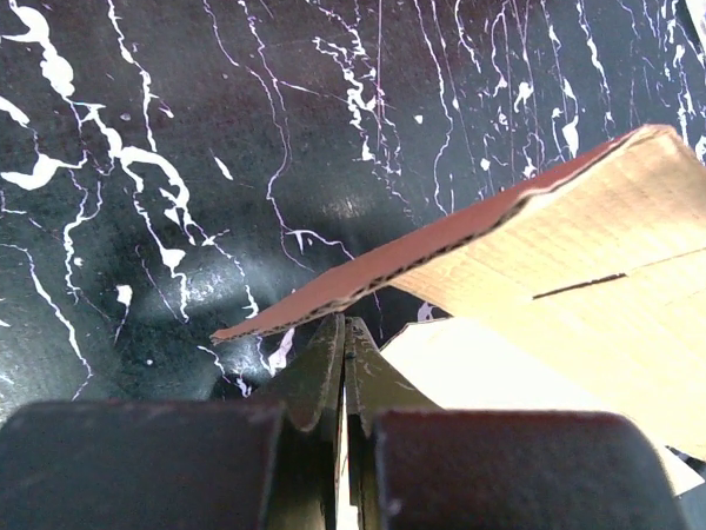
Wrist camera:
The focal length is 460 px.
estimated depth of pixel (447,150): 23.7 cm.
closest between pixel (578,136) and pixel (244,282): Pixel (244,282).
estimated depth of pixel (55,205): 15.0 cm.
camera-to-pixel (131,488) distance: 3.0 cm.
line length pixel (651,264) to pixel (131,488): 12.7 cm.
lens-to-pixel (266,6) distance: 18.7 cm.
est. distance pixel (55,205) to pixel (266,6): 11.3 cm.
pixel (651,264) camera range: 11.7 cm.
